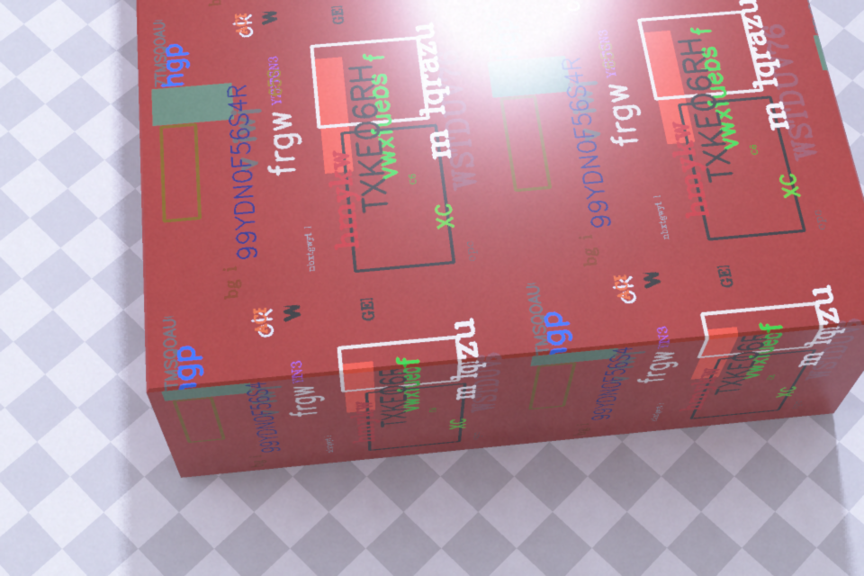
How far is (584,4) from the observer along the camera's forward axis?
429 mm

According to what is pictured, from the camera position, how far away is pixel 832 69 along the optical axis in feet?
1.644

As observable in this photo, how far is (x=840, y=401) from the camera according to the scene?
1.427 feet

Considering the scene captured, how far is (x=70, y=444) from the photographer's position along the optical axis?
43.5 cm

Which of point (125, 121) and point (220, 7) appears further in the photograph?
point (125, 121)

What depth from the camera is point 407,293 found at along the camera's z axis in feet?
1.265

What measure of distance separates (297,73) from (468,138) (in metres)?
0.053

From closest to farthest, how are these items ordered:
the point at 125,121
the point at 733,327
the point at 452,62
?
the point at 733,327, the point at 452,62, the point at 125,121

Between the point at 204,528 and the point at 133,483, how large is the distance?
0.084 feet

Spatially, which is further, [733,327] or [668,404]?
[668,404]

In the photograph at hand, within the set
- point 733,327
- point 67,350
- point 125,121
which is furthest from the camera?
point 125,121

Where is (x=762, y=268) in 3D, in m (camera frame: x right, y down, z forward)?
(0.088, -0.005, 0.391)

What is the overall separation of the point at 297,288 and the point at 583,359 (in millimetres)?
77

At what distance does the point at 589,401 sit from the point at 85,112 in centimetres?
19.8

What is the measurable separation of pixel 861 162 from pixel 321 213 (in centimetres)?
19.4

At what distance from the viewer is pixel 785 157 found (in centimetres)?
40.7

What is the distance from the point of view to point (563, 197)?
40.0 cm

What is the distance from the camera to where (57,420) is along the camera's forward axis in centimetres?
43.9

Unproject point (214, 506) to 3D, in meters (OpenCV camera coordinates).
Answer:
(-0.063, 0.064, 0.428)

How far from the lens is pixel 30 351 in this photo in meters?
0.449

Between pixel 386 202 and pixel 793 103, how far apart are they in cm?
11.9

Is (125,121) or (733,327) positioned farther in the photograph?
(125,121)

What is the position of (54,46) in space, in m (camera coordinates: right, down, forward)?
(-0.129, -0.082, 0.500)
